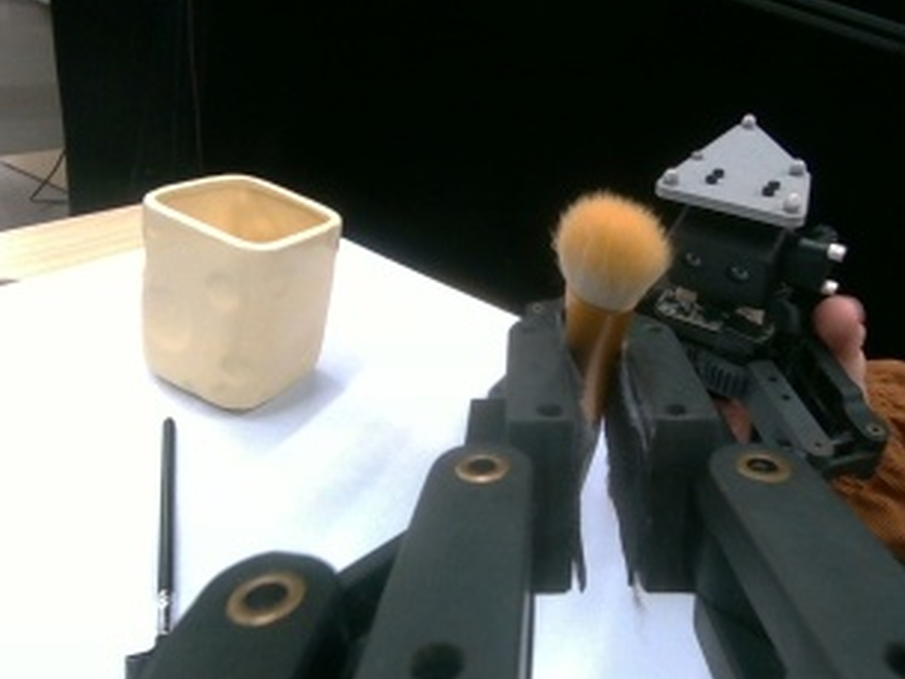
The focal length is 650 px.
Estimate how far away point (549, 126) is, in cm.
106.2
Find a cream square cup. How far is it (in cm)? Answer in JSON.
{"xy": [233, 346], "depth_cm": 34.7}
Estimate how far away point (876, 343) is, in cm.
102.3
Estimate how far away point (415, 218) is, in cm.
121.2
